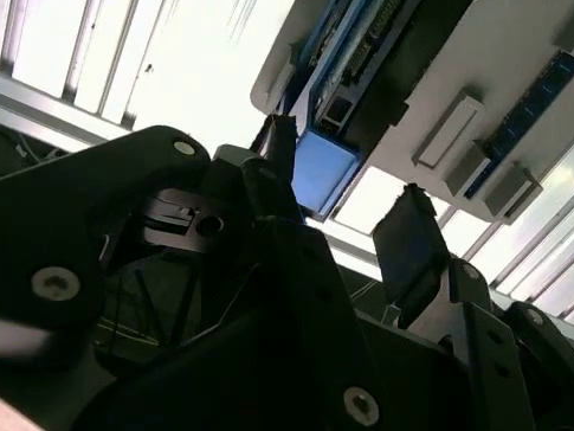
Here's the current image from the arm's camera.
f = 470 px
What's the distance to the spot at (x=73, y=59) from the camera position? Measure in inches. about 11.9in
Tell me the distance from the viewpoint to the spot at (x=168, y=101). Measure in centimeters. about 31.6cm
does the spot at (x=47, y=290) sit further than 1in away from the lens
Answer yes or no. yes
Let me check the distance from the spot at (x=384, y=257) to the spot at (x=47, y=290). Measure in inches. about 4.0in
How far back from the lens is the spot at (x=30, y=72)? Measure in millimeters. about 308mm
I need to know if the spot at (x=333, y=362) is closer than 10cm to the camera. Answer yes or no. yes
